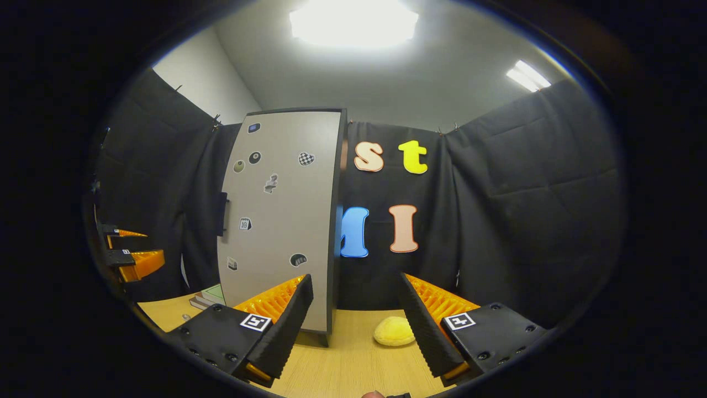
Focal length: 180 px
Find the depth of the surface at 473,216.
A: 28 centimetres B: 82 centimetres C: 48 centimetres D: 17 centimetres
B
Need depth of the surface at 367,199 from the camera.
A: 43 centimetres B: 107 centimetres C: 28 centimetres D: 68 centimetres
B
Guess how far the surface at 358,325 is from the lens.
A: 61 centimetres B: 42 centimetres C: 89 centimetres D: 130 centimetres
A
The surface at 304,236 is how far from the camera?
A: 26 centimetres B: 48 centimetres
B
